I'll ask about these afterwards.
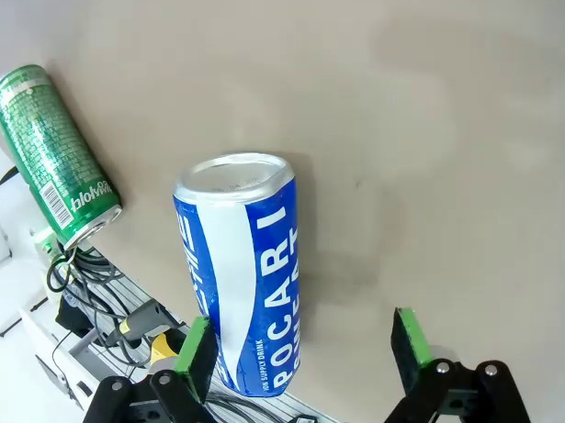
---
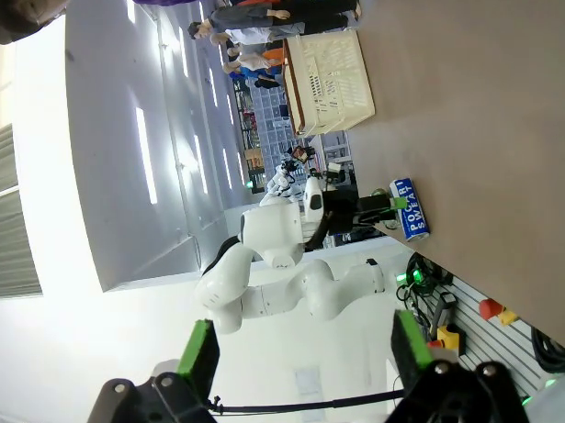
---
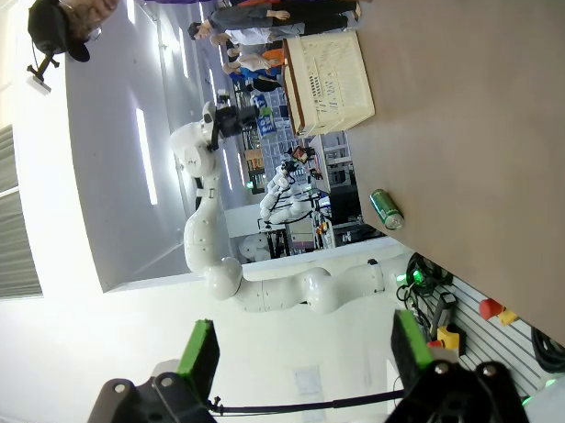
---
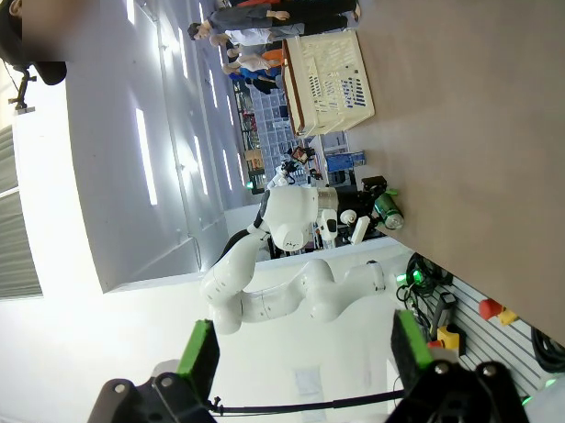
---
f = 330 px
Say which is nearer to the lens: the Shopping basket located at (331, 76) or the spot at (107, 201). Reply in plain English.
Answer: The Shopping basket located at (331, 76), by the look of it.
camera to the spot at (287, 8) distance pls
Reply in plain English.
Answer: About 101.3 inches from the camera.
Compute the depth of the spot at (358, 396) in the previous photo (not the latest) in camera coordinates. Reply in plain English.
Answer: It's about 76.3 inches away.
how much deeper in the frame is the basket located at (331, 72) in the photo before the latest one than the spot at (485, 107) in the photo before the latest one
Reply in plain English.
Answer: The basket located at (331, 72) in the photo before the latest one is farther by 17.0 inches.
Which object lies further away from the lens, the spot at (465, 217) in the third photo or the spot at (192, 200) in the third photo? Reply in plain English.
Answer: The spot at (192, 200) in the third photo is deeper.
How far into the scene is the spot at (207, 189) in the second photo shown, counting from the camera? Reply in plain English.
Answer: The camera is 187.0 inches from the spot at (207, 189) in the second photo shown.
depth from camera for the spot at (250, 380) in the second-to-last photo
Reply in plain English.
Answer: Close to 77.1 inches.
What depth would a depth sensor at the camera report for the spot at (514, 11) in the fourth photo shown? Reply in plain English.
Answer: Close to 9.3 inches.
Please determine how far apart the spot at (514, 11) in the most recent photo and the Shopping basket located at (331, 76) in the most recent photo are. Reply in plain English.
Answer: 22.8 inches
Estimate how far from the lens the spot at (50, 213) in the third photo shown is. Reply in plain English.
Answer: Approximately 72.5 inches.
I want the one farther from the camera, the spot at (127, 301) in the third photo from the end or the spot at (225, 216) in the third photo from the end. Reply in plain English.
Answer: The spot at (225, 216) in the third photo from the end is farther.
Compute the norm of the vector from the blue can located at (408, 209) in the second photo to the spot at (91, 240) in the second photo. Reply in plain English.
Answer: They're about 76.0 inches apart.
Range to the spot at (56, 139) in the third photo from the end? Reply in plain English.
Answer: Roughly 69.8 inches from the viewpoint.
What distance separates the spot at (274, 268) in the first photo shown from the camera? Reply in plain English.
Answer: The camera is 5.9 inches from the spot at (274, 268) in the first photo shown.
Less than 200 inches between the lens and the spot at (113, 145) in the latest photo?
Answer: Yes.
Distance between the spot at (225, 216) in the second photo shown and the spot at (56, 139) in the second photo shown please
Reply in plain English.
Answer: My estimate is 150.1 inches.
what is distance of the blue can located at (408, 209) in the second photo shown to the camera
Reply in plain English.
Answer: The camera is 25.3 inches from the blue can located at (408, 209) in the second photo shown.
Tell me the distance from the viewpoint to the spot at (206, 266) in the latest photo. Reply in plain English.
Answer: The depth is 162.6 inches.
